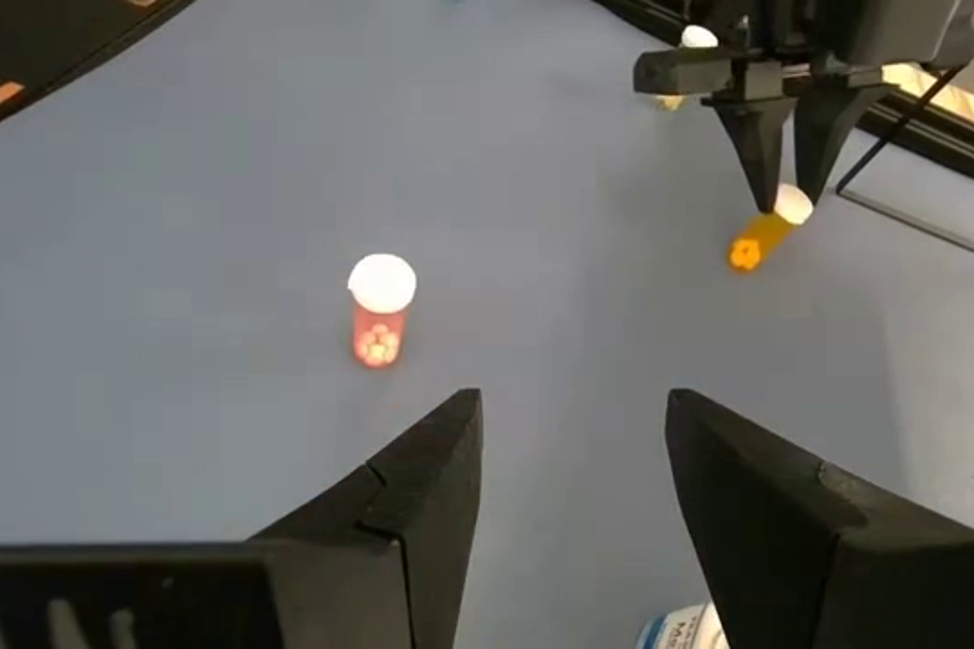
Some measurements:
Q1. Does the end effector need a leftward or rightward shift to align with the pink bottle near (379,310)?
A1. left

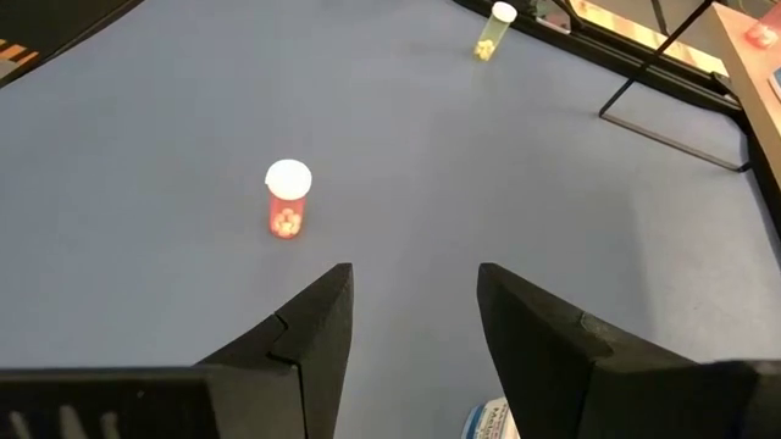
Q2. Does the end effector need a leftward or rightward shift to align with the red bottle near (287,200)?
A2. left

